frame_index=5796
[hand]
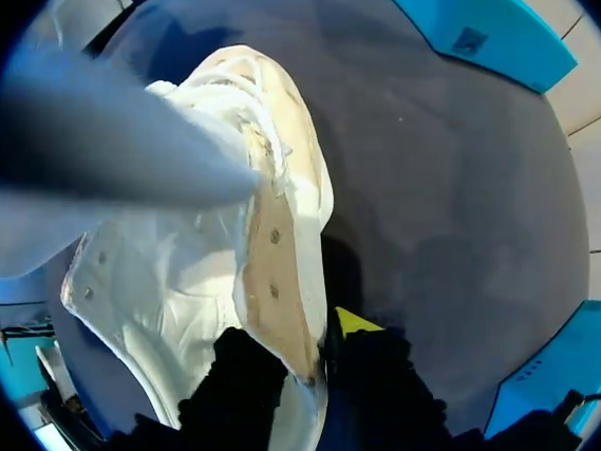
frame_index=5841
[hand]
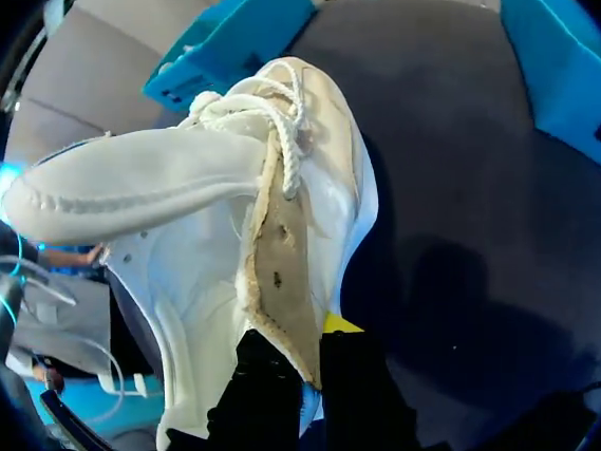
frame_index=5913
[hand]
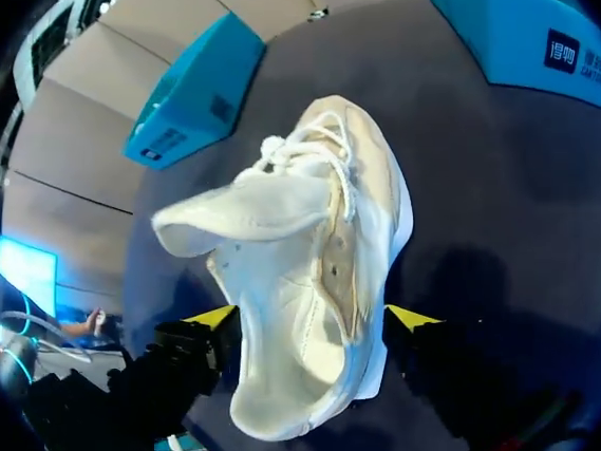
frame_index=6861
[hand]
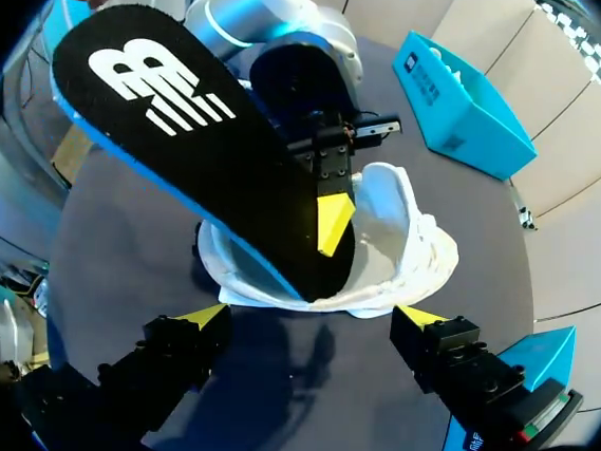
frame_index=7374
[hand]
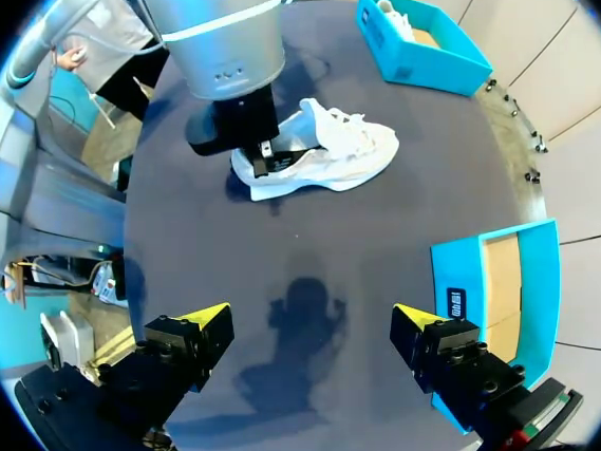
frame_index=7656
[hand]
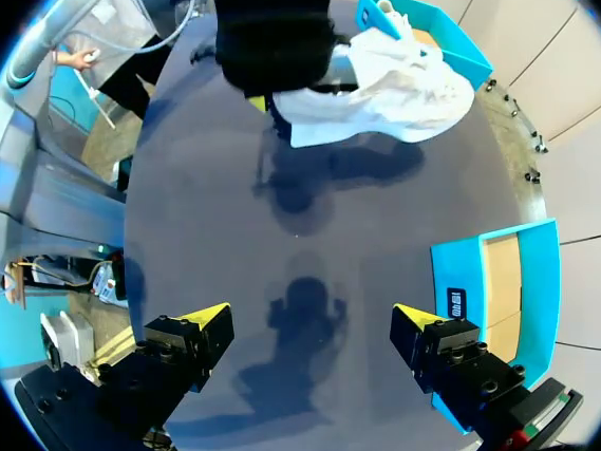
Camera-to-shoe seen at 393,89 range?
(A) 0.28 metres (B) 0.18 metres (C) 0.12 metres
(B)
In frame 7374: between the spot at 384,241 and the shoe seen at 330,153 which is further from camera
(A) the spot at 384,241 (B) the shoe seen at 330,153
(A)
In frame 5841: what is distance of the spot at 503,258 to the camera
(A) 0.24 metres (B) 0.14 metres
(B)
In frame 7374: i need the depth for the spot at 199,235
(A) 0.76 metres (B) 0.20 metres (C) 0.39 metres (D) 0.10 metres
(C)
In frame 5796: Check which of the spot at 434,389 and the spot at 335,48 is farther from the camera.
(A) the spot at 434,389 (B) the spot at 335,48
(B)
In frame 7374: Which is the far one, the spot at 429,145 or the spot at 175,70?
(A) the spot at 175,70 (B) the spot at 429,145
(A)
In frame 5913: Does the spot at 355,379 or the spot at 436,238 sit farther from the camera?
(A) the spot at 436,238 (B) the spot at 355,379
(A)
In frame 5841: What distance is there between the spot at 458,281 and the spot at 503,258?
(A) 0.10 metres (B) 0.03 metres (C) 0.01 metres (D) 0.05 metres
(D)
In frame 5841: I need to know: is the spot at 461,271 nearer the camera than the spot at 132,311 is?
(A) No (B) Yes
(B)
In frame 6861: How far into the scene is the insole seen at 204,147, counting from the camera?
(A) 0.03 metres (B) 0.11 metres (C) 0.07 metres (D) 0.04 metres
(C)
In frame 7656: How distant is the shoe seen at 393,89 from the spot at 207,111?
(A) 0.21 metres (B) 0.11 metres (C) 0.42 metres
(C)
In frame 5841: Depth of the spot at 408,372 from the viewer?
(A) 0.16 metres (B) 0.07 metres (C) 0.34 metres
(A)
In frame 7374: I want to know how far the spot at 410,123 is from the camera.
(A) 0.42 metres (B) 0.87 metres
(A)
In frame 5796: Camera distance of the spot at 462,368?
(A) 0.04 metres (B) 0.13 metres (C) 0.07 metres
(B)
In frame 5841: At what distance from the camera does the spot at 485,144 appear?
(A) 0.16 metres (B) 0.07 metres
(A)
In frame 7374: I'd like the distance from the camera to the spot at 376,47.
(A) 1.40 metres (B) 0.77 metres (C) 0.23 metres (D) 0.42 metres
(D)
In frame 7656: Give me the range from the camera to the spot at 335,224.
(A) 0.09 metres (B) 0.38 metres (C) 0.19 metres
(B)
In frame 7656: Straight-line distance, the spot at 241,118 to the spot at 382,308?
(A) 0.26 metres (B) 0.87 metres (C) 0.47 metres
(C)
